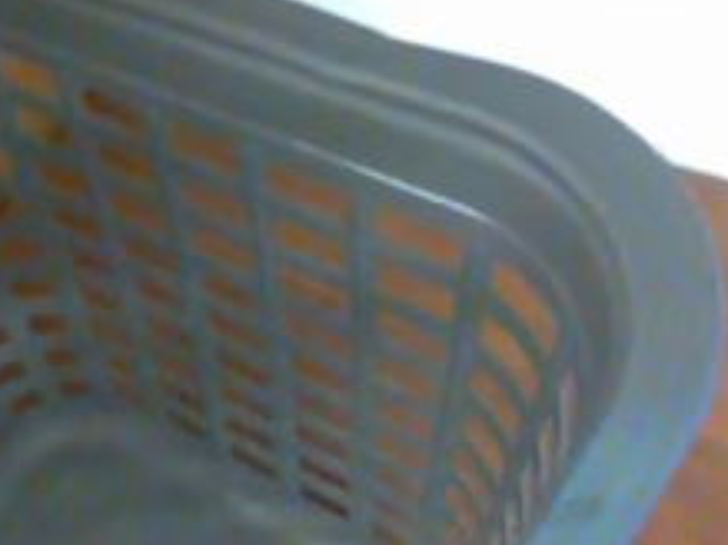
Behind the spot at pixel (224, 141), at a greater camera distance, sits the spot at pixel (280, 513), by 16.9 centimetres.
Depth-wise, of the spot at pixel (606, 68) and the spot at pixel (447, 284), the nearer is the spot at pixel (447, 284).
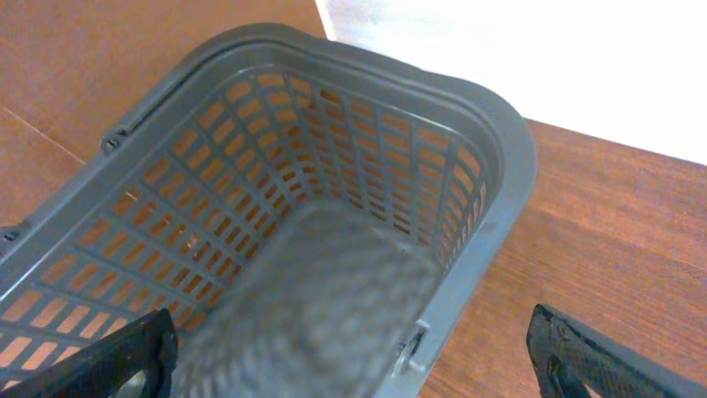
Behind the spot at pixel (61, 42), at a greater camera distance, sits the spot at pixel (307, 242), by 16.1 centimetres.
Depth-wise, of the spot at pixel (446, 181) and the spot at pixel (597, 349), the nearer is the spot at pixel (597, 349).
